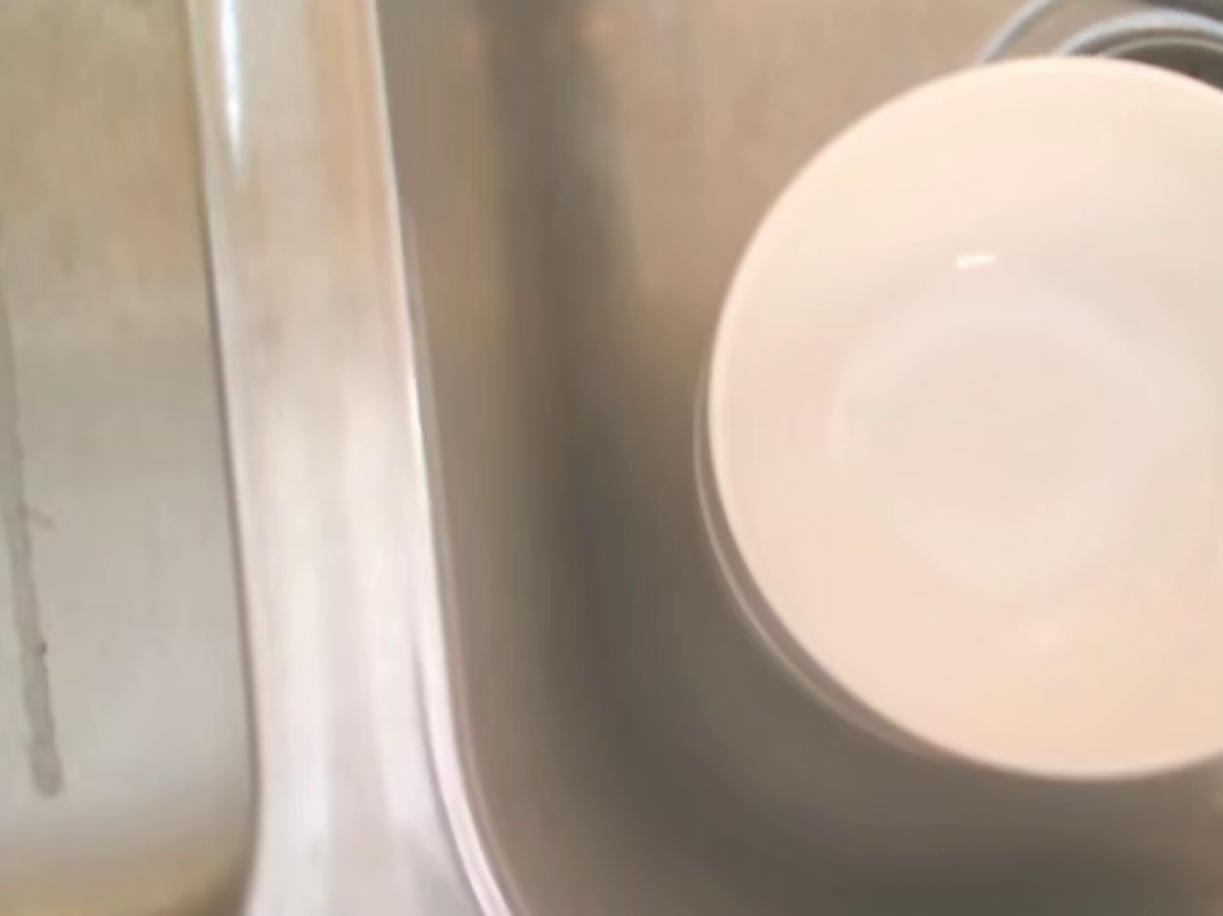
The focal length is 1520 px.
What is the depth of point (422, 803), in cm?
21.5
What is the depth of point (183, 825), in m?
0.41
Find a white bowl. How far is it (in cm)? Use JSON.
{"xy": [1074, 402], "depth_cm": 34.0}
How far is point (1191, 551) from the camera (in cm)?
33.0
